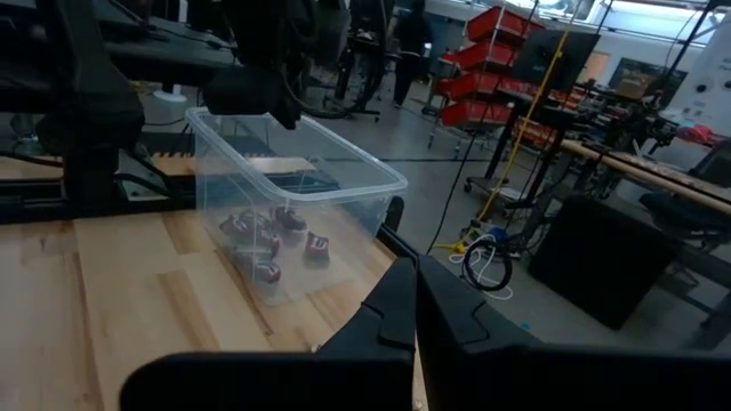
Compute the depth of the surface at (391, 151) in camera coordinates. Answer in m. Answer in JSON.
Answer:
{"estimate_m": 3.96}
What's the range from the camera to the surface at (508, 47) (m)? Answer in JSON.
Answer:
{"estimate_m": 3.74}
Is the surface at (416, 139) farther from the camera than the surface at (553, 338), or is it the other way around? Answer in JSON.
Answer:
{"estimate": "surface at (416, 139)"}
Looking at this photo, what's the depth of the surface at (668, 107) (m)? Answer in JSON.
Answer:
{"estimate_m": 4.35}
Depth to the surface at (105, 175), please. Answer in m. Answer in JSON.
Answer:
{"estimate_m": 0.45}
